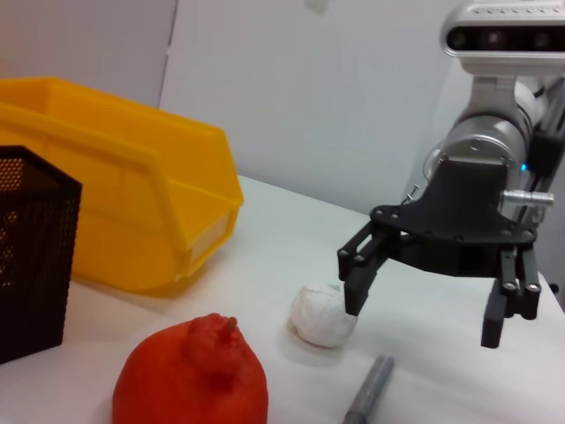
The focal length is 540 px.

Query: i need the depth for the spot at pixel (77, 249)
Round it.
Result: 42 cm
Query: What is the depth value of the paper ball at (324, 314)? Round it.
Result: 40 cm
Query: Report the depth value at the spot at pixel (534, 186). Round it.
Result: 200 cm
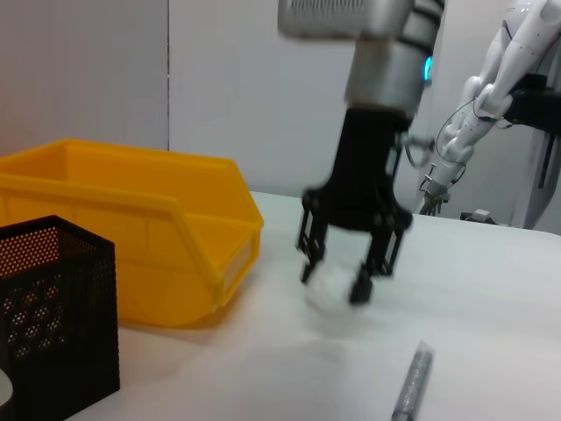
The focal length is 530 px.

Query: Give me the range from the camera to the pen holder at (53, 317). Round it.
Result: 31 cm
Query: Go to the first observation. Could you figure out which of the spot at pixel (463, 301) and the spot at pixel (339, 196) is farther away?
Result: the spot at pixel (339, 196)
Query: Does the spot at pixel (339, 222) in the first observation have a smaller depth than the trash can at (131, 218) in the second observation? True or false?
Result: false
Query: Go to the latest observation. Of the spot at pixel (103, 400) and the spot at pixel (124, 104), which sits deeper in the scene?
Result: the spot at pixel (124, 104)
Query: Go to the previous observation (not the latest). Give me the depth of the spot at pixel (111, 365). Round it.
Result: 34 cm
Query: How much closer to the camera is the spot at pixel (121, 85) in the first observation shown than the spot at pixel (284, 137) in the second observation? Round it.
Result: 12 cm
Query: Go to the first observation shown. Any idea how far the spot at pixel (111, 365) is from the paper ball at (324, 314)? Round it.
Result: 15 cm
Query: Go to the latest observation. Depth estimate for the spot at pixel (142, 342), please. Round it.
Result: 43 cm
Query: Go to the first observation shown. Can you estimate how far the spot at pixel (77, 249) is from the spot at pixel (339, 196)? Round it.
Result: 48 cm
